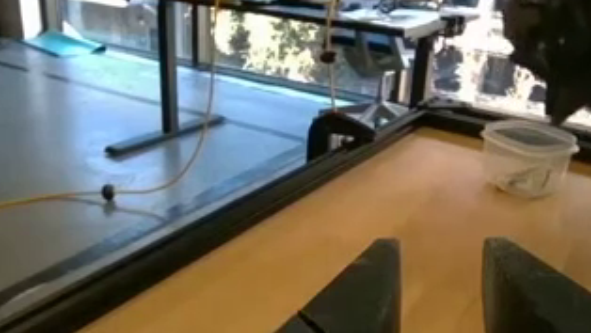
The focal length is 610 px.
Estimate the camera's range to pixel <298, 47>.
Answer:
Around 370.8 cm
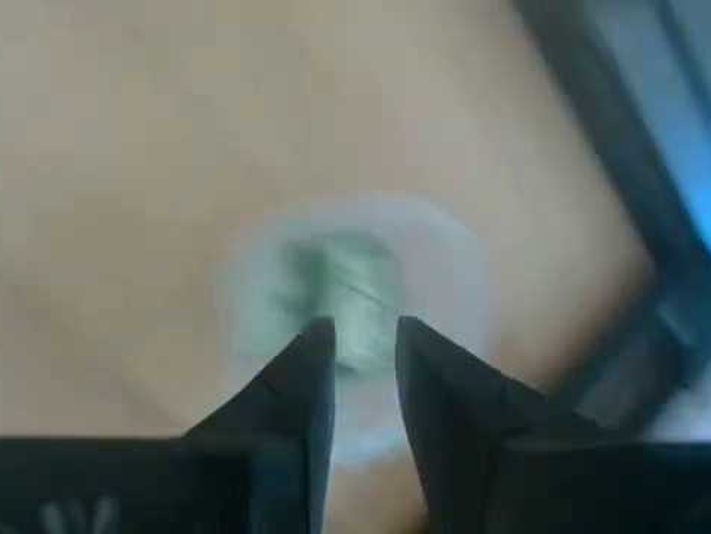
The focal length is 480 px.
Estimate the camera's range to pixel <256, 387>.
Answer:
Around 6.9 cm
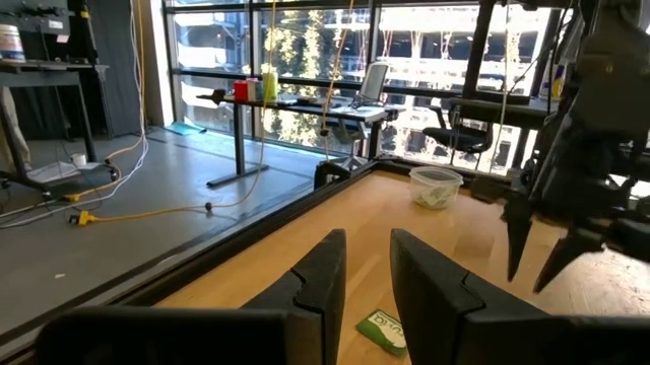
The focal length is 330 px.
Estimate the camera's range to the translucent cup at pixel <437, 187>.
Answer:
Around 59.9 cm
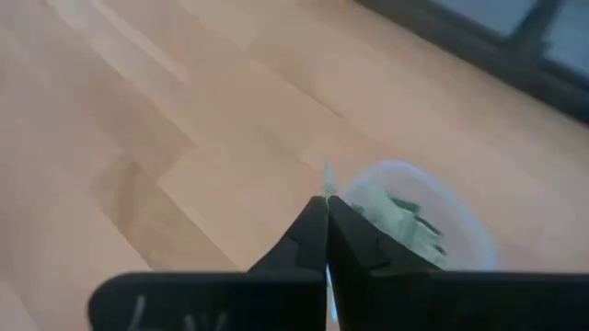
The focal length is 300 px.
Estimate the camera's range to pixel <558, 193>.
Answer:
Around 19.5 cm
